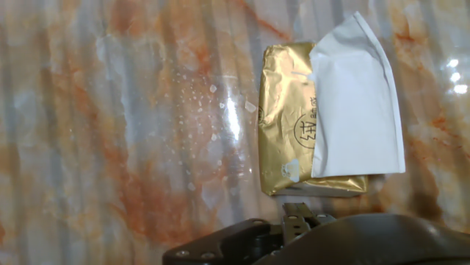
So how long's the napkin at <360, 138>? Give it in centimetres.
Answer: That's around 12.3 cm.
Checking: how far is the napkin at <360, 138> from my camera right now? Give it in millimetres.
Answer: Maybe 266 mm.
